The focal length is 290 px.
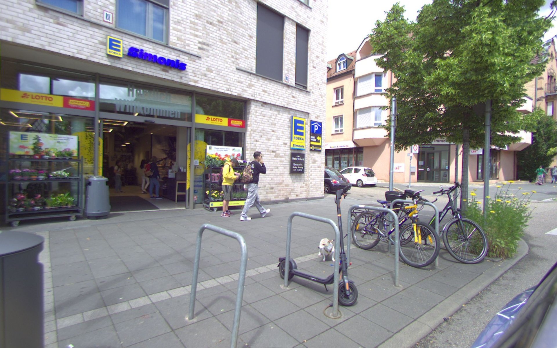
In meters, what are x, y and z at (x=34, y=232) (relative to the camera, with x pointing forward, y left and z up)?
(5.59, 4.67, -1.15)

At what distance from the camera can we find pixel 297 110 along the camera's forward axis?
38.2 feet

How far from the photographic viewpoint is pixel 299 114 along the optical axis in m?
11.7

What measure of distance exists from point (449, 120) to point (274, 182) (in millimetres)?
5939

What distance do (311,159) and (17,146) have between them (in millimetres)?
9375

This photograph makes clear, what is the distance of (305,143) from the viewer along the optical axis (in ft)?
39.3

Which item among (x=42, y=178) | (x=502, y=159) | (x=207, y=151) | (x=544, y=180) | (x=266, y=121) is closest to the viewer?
(x=42, y=178)

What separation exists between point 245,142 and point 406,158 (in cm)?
1684

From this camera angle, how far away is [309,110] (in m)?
12.0

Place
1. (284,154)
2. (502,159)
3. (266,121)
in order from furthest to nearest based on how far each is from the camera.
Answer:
1. (502,159)
2. (284,154)
3. (266,121)

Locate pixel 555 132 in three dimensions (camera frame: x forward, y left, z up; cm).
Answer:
(2602, -2532, 330)

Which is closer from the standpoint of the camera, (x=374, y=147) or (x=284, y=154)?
(x=284, y=154)

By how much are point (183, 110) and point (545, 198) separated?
1700 centimetres

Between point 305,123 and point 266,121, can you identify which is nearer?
point 266,121

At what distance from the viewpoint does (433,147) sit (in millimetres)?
25265

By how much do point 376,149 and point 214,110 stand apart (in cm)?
1739

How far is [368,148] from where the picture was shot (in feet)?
84.2

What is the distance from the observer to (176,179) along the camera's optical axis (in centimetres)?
1050

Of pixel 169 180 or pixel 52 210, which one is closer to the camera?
pixel 52 210

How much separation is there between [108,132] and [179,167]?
935 centimetres

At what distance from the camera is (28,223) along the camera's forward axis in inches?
251

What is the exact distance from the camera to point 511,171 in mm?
27143

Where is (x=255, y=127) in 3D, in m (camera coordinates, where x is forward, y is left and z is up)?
(10.13, 0.69, 1.48)
